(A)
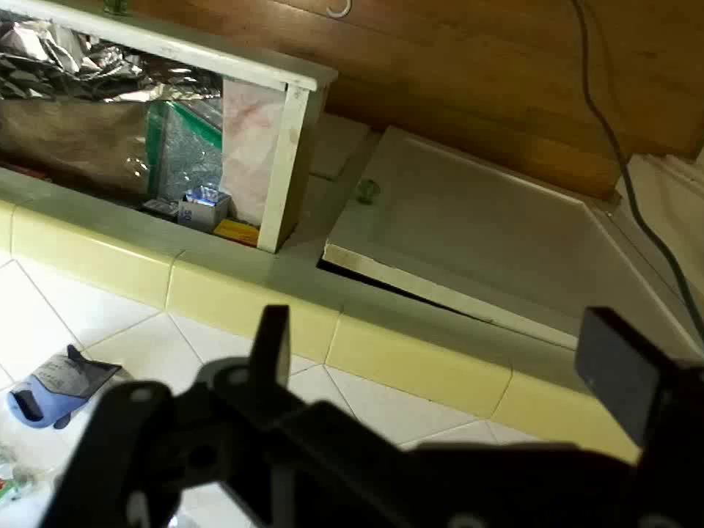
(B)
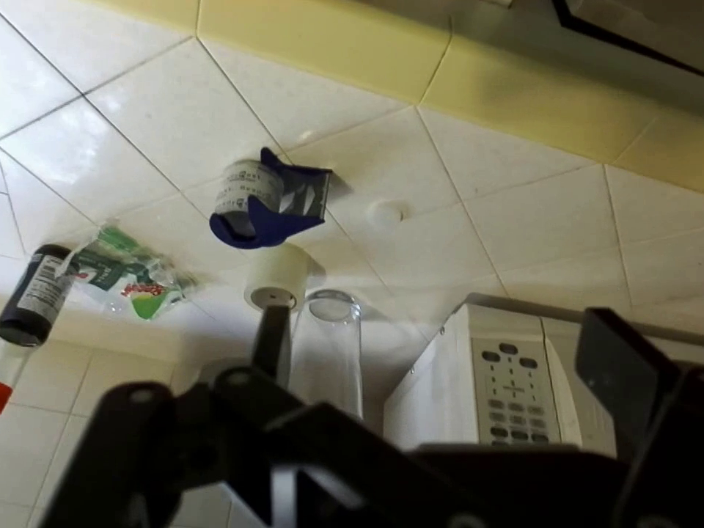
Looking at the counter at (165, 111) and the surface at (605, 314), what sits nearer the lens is the surface at (605, 314).
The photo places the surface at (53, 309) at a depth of 49.8 cm.
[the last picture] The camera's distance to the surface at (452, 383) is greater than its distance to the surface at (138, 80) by 15.5 cm.
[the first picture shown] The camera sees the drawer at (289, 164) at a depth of 53.0 cm.
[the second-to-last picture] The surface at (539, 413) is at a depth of 47.1 cm.
